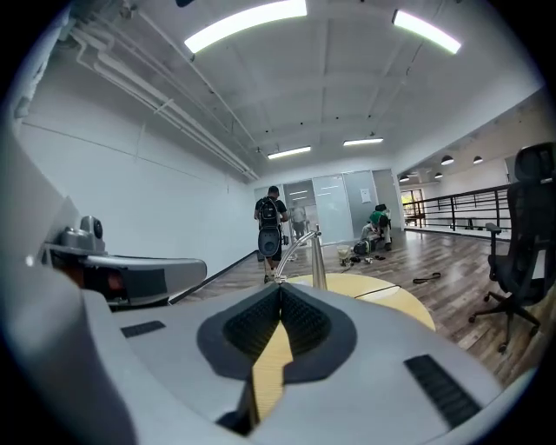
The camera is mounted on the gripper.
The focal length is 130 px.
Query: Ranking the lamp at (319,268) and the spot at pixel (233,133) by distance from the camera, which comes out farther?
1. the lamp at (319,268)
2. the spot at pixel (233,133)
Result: 2
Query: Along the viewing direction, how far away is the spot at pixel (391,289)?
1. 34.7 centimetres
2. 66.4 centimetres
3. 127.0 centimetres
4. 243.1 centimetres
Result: 1
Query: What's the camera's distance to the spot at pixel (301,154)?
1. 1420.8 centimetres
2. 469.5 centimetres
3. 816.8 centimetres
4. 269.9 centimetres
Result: 2
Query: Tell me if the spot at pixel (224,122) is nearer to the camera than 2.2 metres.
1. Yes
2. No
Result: 2
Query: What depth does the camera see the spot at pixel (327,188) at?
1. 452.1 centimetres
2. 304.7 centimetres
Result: 1
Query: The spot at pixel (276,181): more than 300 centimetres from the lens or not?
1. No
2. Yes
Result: 2
